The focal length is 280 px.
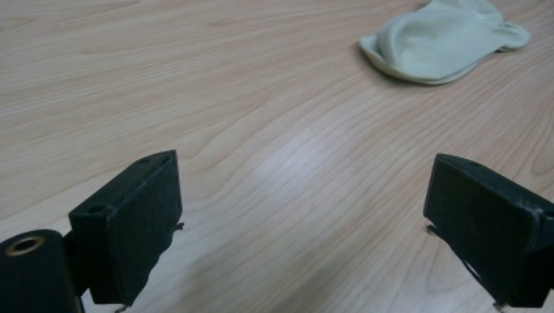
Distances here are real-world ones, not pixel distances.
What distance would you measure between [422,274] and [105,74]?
20.8 centimetres

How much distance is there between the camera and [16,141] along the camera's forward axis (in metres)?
0.140

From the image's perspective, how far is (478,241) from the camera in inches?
2.87

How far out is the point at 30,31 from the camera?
0.629 feet

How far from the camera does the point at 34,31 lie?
192 millimetres

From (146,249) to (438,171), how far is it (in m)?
0.088

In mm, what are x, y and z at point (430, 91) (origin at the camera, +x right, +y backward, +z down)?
(114, -210, -48)

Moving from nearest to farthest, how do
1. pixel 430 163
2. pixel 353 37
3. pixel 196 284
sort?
pixel 196 284, pixel 430 163, pixel 353 37

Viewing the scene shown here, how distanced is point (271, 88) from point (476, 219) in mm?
142

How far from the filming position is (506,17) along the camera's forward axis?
315 mm

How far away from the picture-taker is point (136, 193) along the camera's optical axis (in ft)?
0.224

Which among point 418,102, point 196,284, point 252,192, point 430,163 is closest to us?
point 196,284

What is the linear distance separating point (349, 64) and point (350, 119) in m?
0.060

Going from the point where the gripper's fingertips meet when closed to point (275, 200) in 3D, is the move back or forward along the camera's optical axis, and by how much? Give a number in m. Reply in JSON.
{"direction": "forward", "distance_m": 0.025}

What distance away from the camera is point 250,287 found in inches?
4.47

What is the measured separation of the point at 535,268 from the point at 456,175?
27 millimetres

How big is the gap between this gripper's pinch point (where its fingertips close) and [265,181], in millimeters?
35

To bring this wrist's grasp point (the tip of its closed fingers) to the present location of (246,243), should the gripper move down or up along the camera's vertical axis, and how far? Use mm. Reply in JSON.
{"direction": "down", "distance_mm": 30}

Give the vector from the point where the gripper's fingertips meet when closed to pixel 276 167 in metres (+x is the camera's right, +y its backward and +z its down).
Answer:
(-0.010, -0.037, -0.002)

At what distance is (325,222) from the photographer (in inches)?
5.33

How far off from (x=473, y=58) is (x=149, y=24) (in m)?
0.267

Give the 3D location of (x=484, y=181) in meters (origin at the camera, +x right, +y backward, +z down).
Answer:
(0.053, -0.072, 0.006)

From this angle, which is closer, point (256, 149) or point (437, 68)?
point (256, 149)

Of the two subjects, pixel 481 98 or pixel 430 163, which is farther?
pixel 481 98

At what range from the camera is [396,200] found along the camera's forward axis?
5.85 inches

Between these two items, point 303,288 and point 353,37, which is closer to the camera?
point 303,288

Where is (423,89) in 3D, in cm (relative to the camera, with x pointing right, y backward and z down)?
(11.0, -21.1, -5.1)
